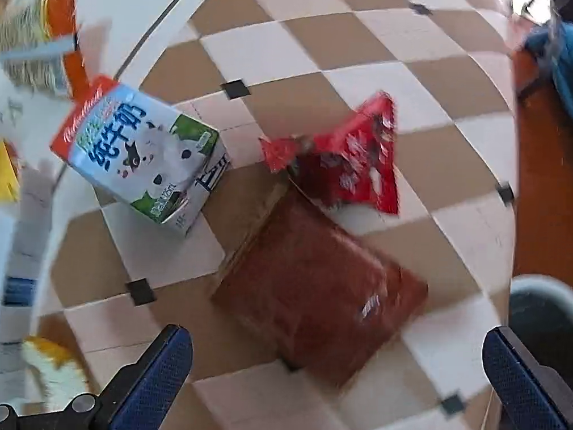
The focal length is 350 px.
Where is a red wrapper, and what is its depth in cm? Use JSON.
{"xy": [351, 160], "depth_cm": 14.3}
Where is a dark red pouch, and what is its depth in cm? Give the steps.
Pixel: (321, 291)
Edge pixels: (247, 237), (384, 343)
Span in pixels = √((384 - 247)² + (343 - 237)²) = 173 px
Physical span ≈ 7.8 cm
Depth = focal length × physical span / span in pixels = 350 × 7.8 / 173 = 15.8 cm
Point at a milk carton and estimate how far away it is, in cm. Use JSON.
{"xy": [140, 148], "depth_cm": 13.7}
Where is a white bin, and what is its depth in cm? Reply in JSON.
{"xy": [554, 341], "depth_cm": 41.1}
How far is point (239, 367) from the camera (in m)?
0.155
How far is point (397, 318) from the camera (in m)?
0.155
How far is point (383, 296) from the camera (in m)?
0.154
